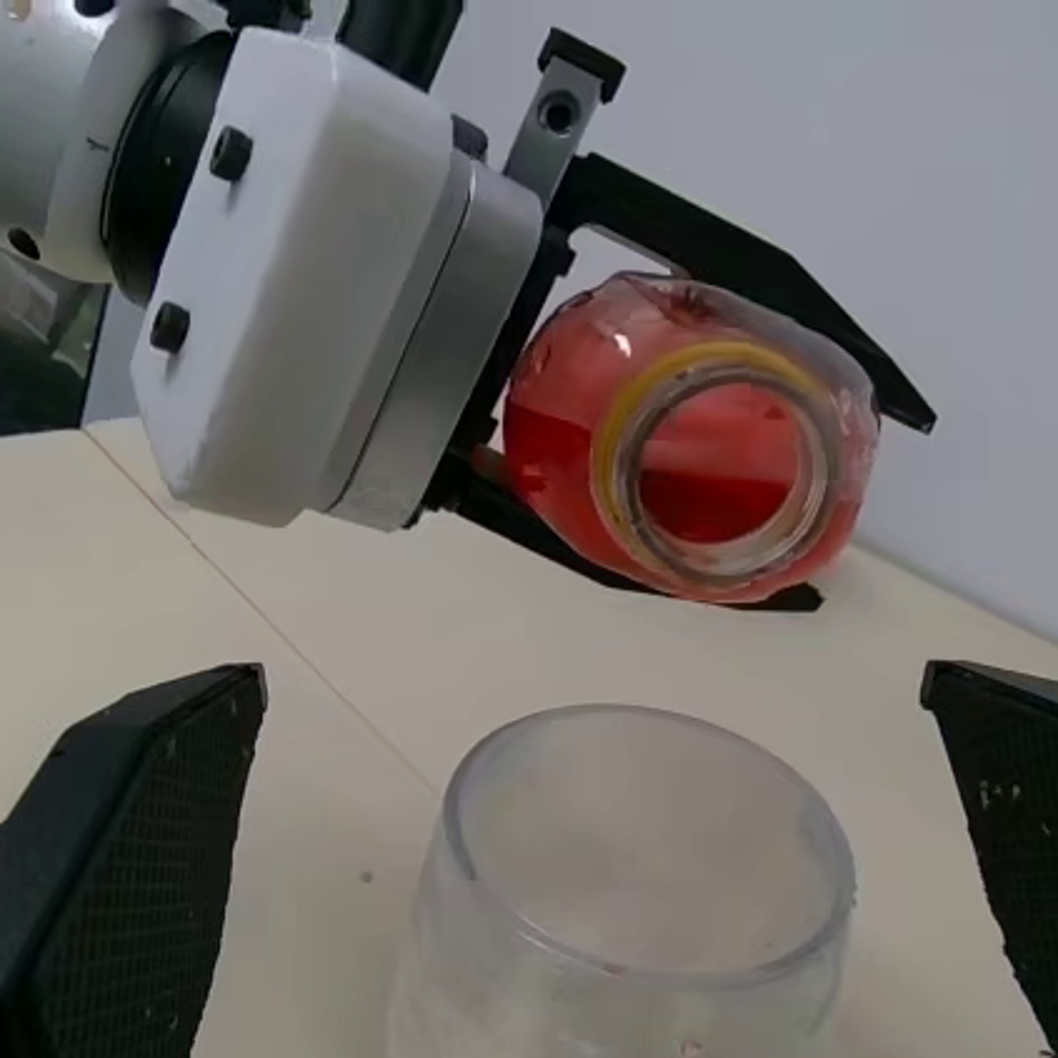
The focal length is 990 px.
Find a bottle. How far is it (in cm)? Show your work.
Position in the image: (691, 501)
Edge pixels: (521, 365), (857, 514)
Size in the image = sqrt((857 - 521)^2 + (514 - 365)^2) = 368 px
Real size ≈ 5.5 cm
Distance from the camera = focal length * real size / size in the image = 990 * 5.5 / 368 = 14.8 cm
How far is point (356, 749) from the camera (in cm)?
41.9
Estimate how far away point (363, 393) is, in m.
0.112
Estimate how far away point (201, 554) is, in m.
0.546
